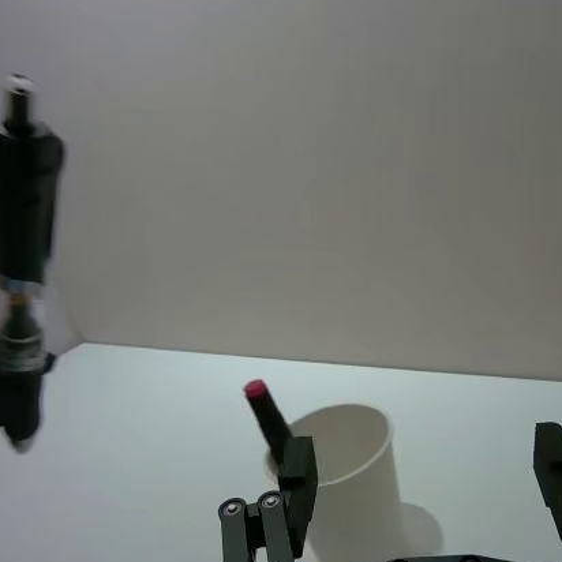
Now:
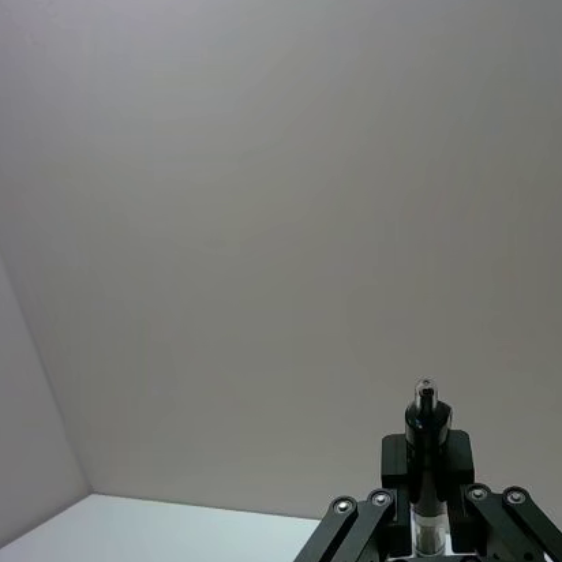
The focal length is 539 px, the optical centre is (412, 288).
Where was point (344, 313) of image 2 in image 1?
[274, 180]
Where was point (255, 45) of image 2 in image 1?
out of view
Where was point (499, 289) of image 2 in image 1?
[404, 162]
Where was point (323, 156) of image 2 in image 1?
[250, 32]
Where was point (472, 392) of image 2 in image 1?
[382, 250]
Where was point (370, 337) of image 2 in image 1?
[297, 202]
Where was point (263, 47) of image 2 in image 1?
out of view
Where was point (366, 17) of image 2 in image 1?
out of view
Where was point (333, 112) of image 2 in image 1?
out of view
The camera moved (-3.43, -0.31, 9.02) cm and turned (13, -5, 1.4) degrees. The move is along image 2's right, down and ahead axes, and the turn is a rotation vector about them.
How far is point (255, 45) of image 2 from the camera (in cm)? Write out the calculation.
Same point in image 1: out of view, so can't triangulate
Estimated depth ~ 47.1 cm
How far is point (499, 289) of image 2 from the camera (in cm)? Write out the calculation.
Same point in image 1: (404, 162)
Lens distortion: small
Corrected for the turn = (404, 162) rotated by (-13, 5, -1.4) degrees = (449, 286)
Shift in x = 449 - 499 = -50 px
Pixels from centre = 449 - 412 = 37 px
Depth = (focal length * move right - pixels from centre * move ahead) / shift = (539 * (-3.43) - 37 * 9.02) / (-50) = (-1848.77 - 333.74) / (-50) = -2182.51 / (-50) = 43.7 cm
